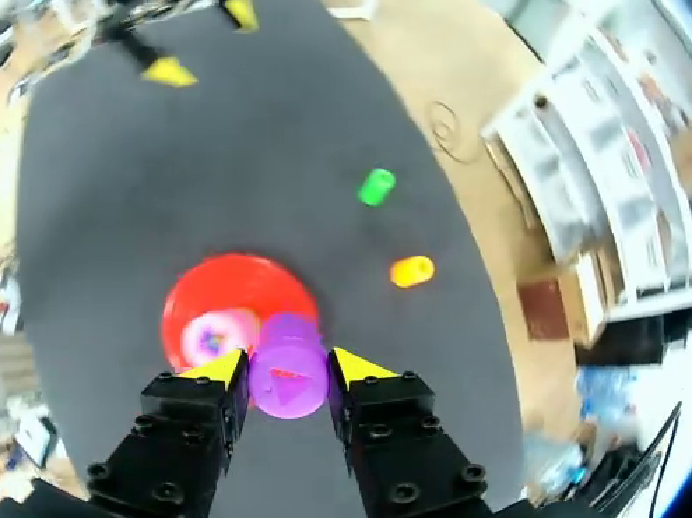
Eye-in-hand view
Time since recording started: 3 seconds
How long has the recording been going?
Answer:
3 seconds
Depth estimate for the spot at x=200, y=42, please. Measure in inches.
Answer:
14.5
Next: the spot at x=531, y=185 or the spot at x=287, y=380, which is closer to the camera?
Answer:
spot at x=287, y=380
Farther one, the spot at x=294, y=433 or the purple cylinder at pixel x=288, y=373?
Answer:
spot at x=294, y=433
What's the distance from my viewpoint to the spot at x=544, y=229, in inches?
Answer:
56.9
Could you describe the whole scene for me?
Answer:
A dark gray tabletop is seen from above, with a red dish and some small, brightly colored objects on it. A gripper reaches in from the bottom edge, and part of another black and yellow device shows at the top. Around the table is a cluttered room with a light brown floor and white shelving on the right.
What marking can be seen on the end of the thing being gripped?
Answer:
A reddish-pink triangle-like mark
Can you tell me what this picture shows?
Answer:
A black gripper with yellow tips holds a purple object above a dark table with a few colorful items on it.
